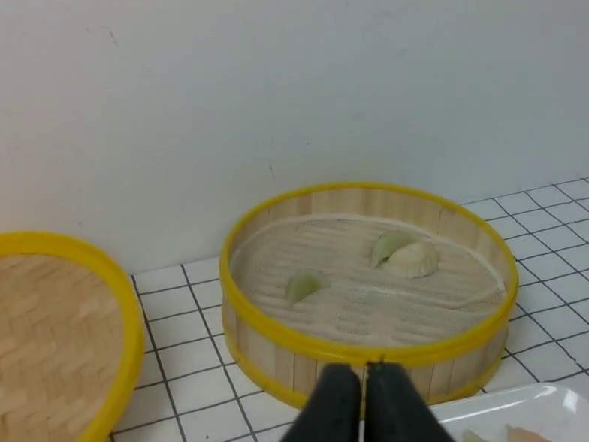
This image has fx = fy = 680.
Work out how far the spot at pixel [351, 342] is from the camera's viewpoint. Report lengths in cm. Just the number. 54.1
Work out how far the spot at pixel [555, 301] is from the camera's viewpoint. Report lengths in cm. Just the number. 64.9
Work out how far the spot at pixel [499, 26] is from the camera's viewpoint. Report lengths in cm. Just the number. 68.8
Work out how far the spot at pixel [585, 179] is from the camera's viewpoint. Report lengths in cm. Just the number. 88.1
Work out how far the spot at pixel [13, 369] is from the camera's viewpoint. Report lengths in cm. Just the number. 52.0
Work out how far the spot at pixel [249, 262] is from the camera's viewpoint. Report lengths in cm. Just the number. 61.7
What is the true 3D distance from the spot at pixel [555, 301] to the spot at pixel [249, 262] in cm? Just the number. 30.2
